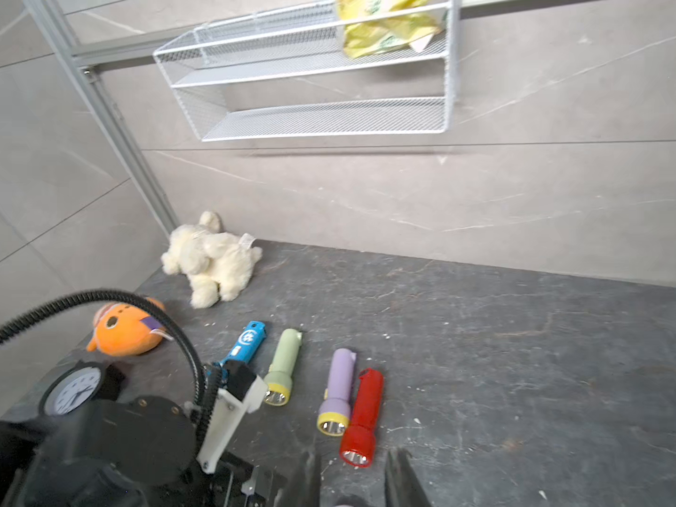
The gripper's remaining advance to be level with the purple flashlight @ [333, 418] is 244 mm.
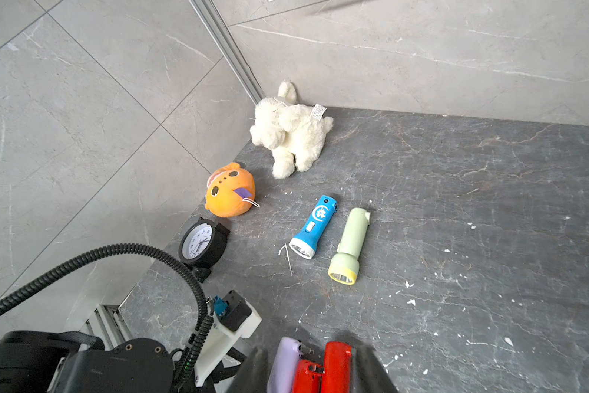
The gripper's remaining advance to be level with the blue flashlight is 304 mm.
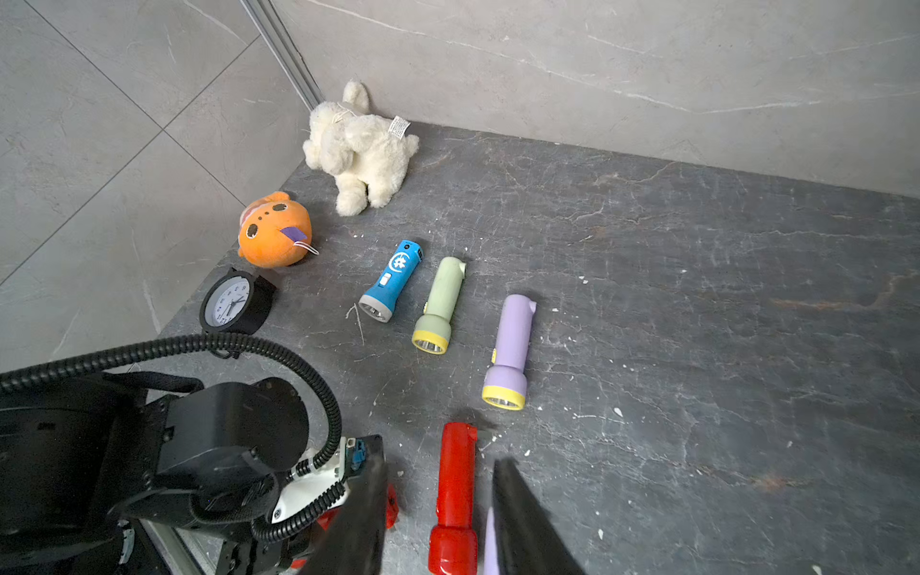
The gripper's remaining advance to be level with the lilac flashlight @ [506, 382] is 198 mm.
